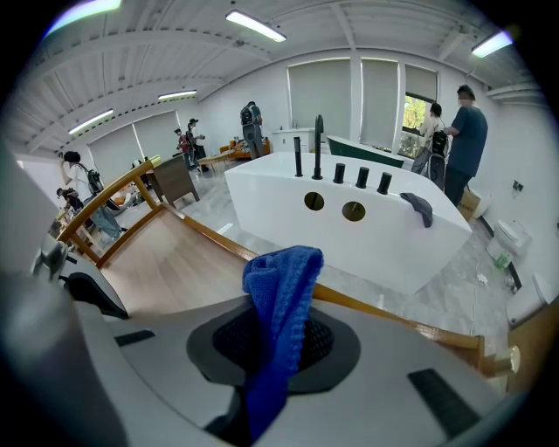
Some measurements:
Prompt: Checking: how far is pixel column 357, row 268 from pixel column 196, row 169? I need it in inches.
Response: 195.9 inches.

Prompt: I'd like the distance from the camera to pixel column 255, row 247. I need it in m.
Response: 1.108 metres.

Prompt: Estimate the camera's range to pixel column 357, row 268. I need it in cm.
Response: 74.9 centimetres.

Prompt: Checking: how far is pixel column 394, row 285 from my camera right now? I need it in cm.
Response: 64.0 centimetres.

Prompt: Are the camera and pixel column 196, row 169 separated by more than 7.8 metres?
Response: Nope.

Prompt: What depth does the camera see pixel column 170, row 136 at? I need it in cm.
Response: 341.0 centimetres.

